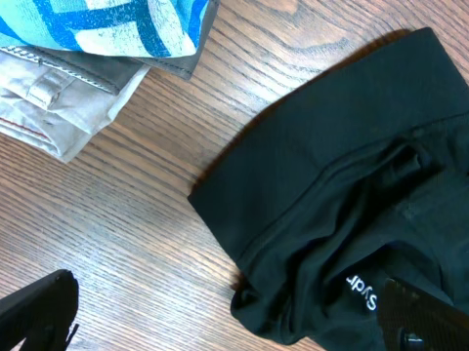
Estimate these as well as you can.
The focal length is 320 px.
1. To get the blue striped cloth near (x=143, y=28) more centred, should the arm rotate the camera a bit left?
yes
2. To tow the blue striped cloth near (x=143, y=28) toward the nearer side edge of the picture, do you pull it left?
yes
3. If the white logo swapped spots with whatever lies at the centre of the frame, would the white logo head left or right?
left
